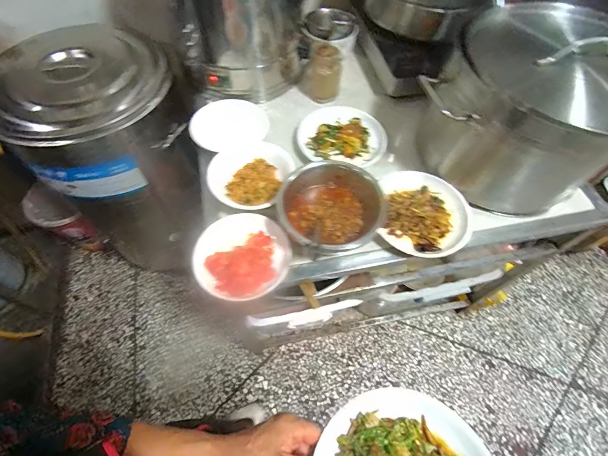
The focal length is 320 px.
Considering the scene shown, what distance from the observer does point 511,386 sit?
1109 millimetres

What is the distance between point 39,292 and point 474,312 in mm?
1779

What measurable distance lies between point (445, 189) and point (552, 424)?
3.143 feet

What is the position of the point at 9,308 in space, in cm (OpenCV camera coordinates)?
(-116.4, 31.8, 125.8)

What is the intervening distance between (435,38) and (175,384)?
1.306m

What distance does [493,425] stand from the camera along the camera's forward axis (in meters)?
1.057

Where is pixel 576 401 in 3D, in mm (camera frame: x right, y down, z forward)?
(899, 571, 1050)

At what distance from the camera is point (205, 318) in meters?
1.245

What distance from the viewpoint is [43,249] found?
1.415 m

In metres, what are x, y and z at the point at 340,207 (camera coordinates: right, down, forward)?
(0.073, -0.041, 0.634)

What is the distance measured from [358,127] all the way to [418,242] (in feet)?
1.041

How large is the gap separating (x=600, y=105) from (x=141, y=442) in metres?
0.754

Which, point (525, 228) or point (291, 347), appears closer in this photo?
point (525, 228)

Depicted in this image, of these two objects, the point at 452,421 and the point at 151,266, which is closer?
the point at 452,421

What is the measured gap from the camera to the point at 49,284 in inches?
53.52

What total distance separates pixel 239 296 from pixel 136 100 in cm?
51.0

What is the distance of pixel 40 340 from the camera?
117.3cm

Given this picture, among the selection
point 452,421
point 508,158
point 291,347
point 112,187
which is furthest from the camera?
point 291,347

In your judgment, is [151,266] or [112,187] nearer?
[112,187]

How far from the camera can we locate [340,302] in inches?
38.33

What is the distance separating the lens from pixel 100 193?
804mm

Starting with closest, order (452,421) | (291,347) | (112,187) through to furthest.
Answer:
(452,421), (112,187), (291,347)

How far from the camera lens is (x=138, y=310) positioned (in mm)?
1249
